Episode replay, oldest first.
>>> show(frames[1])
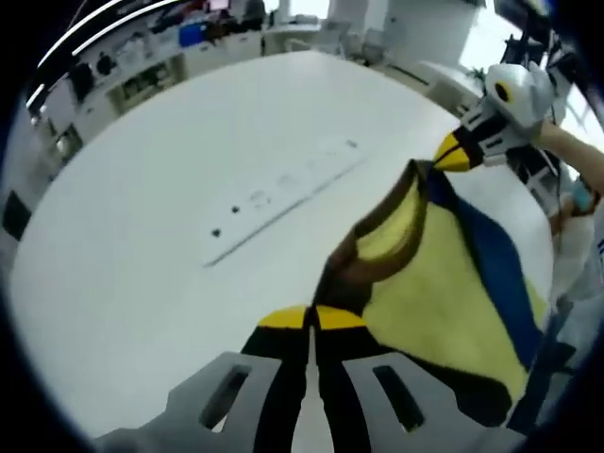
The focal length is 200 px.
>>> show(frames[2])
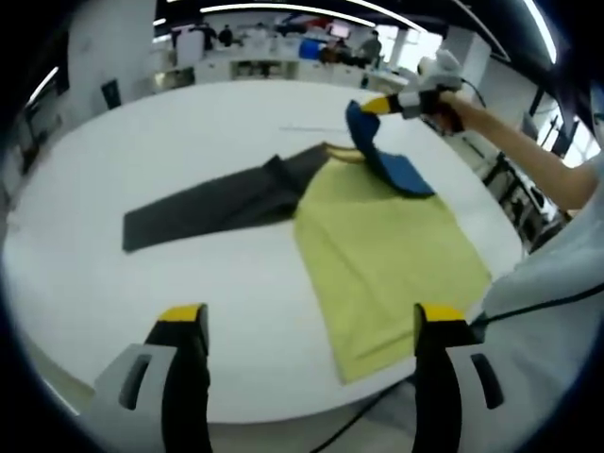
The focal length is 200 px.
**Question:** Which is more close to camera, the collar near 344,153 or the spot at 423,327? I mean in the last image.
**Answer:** The spot at 423,327.

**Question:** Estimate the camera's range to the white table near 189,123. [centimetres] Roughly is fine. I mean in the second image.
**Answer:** 46 centimetres.

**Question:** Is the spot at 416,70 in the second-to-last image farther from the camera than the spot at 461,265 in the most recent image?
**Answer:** Yes.

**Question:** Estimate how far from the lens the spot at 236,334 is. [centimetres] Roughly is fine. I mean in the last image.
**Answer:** 19 centimetres.

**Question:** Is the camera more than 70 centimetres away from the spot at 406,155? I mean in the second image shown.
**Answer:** No.

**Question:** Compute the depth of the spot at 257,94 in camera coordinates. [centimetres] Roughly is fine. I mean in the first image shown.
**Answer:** 36 centimetres.

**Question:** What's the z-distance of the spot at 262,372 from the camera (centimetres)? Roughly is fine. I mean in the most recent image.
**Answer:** 17 centimetres.

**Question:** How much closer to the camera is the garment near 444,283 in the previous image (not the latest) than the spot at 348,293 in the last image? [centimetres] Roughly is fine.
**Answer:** 7 centimetres.

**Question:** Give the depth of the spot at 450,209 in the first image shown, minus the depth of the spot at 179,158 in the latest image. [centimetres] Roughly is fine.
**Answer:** -13 centimetres.

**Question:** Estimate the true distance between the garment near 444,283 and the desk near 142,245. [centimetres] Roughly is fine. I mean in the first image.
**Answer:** 35 centimetres.

